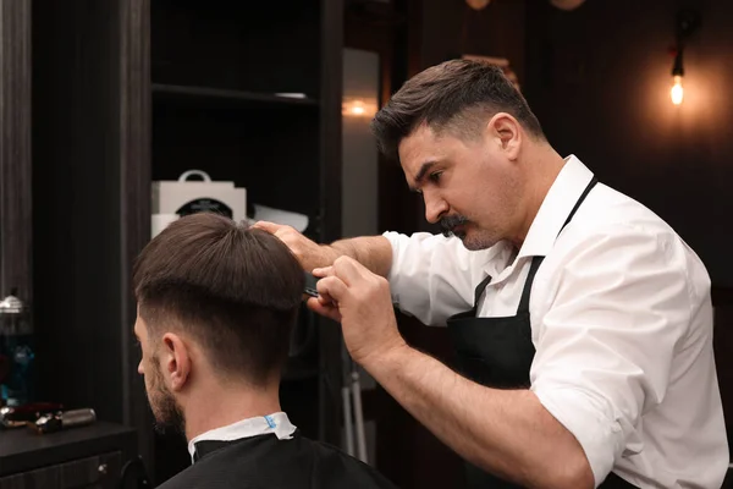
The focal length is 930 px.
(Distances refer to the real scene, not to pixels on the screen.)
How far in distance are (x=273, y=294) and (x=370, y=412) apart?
2683 mm

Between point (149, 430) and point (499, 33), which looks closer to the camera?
point (149, 430)

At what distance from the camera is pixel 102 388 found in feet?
8.59

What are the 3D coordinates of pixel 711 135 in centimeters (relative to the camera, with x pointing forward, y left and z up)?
(436, -162, 51)

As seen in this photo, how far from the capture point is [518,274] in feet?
6.40

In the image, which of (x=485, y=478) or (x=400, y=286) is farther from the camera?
(x=400, y=286)

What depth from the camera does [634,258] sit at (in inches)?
62.8

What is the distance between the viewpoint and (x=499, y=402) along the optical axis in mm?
1511

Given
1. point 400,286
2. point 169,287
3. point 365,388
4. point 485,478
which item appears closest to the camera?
point 169,287

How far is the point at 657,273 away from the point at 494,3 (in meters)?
3.40

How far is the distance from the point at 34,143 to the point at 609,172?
2954mm

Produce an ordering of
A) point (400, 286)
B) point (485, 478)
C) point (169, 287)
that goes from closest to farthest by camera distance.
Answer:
point (169, 287), point (485, 478), point (400, 286)

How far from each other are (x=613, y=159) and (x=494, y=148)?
3.02 m

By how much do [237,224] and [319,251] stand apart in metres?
0.44

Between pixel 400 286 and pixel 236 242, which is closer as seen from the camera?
pixel 236 242

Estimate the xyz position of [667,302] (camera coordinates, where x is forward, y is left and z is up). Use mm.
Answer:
(1588, -515, -99)

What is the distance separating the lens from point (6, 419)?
239cm

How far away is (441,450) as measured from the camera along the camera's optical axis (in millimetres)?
4406

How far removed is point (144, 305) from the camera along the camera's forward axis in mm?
1618

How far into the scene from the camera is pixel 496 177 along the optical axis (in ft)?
6.03

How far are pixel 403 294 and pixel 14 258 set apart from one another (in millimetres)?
1041

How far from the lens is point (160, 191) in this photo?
2.63 metres

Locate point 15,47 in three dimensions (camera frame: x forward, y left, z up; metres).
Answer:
(2.43, 0.92, 0.52)
